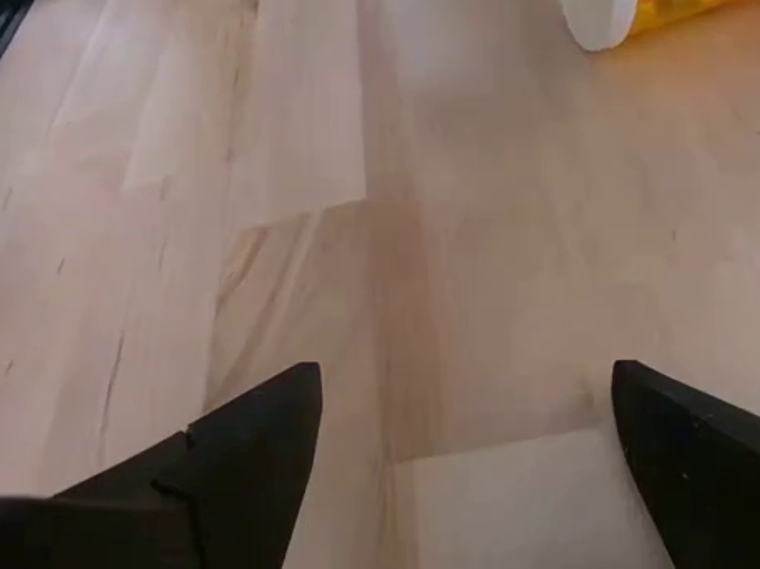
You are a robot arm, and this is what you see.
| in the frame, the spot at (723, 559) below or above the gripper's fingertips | Below |
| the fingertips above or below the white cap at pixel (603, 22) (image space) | Below |
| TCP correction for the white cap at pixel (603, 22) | Right: 2 inches, up: 3 inches |
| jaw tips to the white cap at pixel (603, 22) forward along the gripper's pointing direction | 3 inches |
